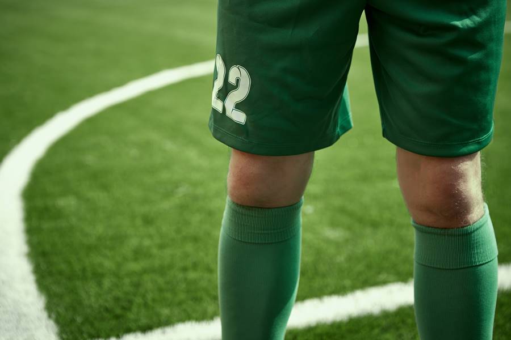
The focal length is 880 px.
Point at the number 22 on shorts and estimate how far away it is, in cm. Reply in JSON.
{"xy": [234, 93], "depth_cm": 126.8}
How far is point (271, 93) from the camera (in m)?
1.233
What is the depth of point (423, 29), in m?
1.180
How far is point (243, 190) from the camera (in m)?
1.320
